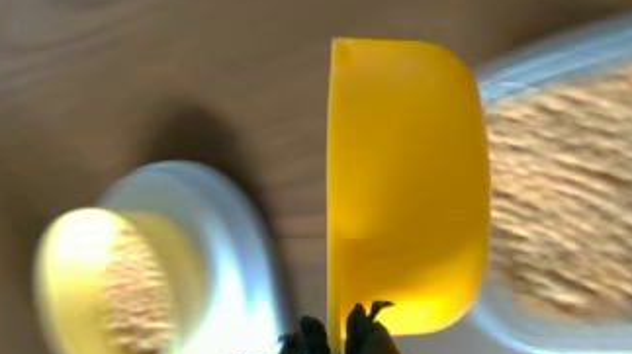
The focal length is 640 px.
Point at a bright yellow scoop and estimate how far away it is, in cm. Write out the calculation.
Location: (409, 171)
Opposite edges: (407, 42), (407, 333)
Size in the image = 333 - 42 = 291 px
True size ≈ 5.6 cm
Distance from the camera = focal length * true size / size in the image = 640 * 5.6 / 291 = 12.3 cm
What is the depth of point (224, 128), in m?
0.421
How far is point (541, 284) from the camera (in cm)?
25.8
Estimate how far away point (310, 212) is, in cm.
38.8
